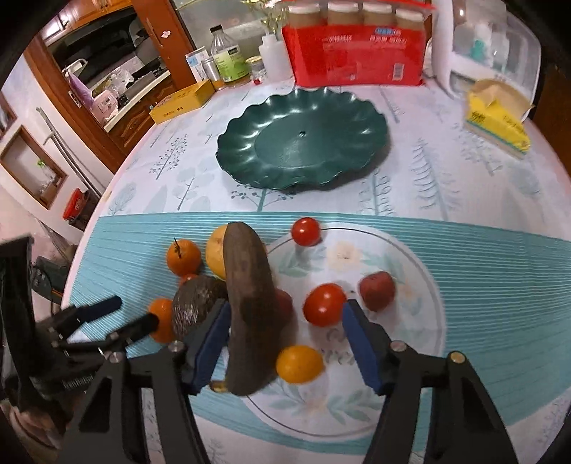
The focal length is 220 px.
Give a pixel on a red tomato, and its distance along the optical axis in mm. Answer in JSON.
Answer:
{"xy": [324, 304], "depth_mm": 158}

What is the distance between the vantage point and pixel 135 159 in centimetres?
41.9

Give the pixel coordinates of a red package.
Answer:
[357, 50]

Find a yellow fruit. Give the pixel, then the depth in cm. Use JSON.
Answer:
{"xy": [299, 364], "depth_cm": 13.9}

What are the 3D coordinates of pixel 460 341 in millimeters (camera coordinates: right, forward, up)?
(156, 135, -86)

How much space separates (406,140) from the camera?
24.9 cm

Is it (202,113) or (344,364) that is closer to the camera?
(344,364)

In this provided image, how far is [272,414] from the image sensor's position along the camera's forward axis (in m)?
0.15

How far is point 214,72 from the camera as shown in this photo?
438 millimetres

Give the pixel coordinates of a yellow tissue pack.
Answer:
[500,121]

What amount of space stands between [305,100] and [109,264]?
43.9 cm

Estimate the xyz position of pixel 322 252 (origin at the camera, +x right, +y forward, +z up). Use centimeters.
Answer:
(3.5, 20.5, -0.7)

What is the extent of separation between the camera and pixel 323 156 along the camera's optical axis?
25.5cm

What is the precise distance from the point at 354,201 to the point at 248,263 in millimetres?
139

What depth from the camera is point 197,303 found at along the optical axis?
0.492 ft

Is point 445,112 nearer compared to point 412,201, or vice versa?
point 412,201

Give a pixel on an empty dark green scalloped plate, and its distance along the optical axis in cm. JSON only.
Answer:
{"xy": [303, 143], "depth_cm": 27.5}

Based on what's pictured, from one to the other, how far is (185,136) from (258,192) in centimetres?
27.8

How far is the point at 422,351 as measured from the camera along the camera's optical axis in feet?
0.47

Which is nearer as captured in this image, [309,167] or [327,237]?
[327,237]

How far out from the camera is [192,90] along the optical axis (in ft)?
1.42

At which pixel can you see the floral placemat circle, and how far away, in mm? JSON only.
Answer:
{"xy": [410, 321], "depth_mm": 157}

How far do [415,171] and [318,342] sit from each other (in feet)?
0.73
